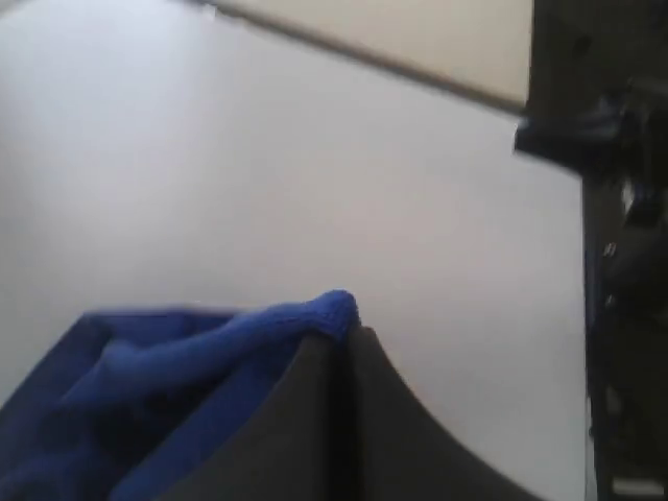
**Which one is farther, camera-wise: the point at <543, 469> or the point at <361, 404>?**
Checking the point at <543, 469> against the point at <361, 404>, the farther from the camera turns out to be the point at <543, 469>.

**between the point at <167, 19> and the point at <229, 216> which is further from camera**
For the point at <167, 19> versus the point at <229, 216>, the deeper object is the point at <167, 19>.

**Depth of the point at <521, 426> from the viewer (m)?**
The photo places the point at <521, 426> at a depth of 0.388 metres.

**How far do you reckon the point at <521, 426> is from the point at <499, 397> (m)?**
The 3D distance between the point at <521, 426> and the point at <499, 397> comes to 0.025 metres.

